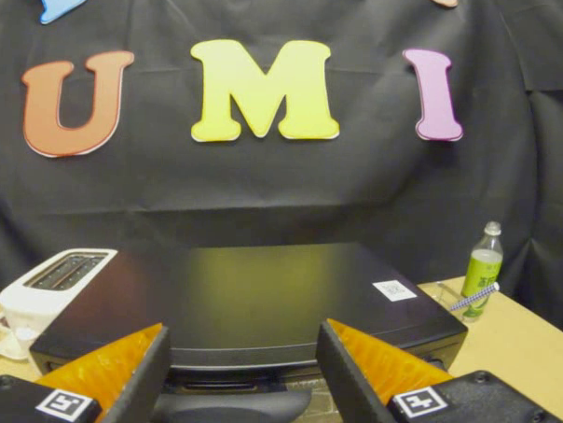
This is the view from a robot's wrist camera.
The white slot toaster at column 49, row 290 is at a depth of 271 mm.
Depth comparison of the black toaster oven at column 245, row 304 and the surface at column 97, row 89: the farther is the surface at column 97, row 89.
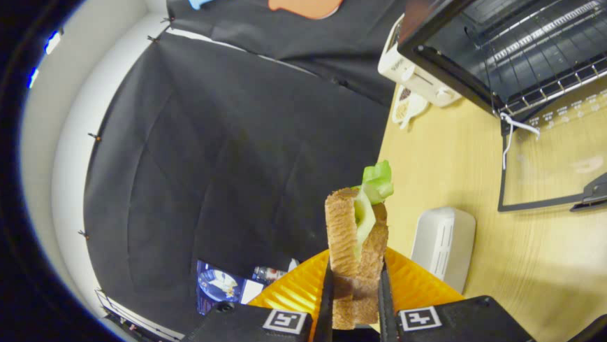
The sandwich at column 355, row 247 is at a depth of 107 mm.
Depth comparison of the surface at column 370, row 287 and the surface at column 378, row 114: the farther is the surface at column 378, row 114.
